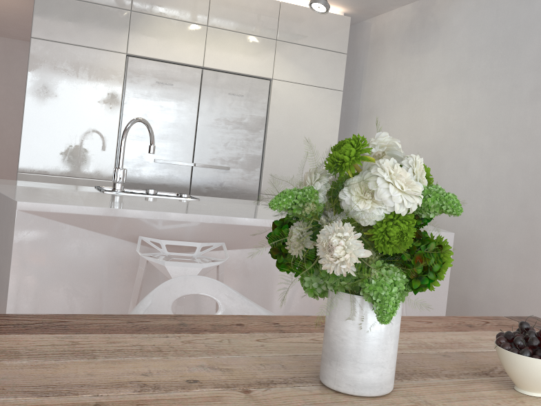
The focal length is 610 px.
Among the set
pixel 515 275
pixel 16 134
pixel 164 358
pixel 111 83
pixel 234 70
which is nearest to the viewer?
pixel 164 358

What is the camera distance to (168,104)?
454 cm

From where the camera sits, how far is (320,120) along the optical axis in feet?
16.4

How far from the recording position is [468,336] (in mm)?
1517

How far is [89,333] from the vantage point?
124 centimetres

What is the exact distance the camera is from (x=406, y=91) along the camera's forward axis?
4624 mm

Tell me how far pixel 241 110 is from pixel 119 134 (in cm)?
94

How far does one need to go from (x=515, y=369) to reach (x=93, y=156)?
3.74 metres

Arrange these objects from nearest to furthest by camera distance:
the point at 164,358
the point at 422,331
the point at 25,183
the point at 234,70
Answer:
1. the point at 164,358
2. the point at 422,331
3. the point at 25,183
4. the point at 234,70

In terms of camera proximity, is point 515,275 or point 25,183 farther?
point 515,275

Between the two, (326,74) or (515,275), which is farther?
(326,74)

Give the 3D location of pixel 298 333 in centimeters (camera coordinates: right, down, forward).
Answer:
(6, 29, 139)

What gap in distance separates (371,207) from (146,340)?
1.81 feet

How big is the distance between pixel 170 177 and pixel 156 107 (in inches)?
20.6

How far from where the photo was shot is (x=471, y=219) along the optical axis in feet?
12.6

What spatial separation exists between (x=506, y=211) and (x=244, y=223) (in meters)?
1.69

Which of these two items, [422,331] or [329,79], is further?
[329,79]

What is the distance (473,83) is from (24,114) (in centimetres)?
300

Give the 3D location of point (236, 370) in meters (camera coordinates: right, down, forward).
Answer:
(-0.06, 0.30, 1.10)

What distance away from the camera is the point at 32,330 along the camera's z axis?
4.00 feet

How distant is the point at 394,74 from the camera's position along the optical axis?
479 centimetres

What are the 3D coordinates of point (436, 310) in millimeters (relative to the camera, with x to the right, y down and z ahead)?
(879, 568, 3219)

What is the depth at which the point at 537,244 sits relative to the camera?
3.32 meters
